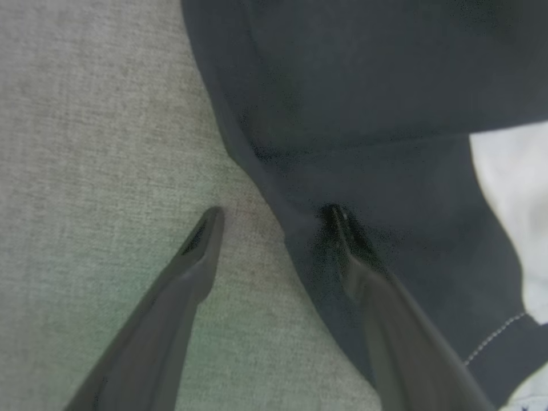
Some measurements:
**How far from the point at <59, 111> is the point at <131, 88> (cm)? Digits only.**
3.1

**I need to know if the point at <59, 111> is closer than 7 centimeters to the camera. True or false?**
False

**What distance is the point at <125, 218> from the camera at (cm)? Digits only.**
11.1

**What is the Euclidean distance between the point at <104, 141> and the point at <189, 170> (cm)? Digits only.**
3.6

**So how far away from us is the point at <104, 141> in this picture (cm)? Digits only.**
10.8

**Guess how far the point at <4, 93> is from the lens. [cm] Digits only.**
10.3

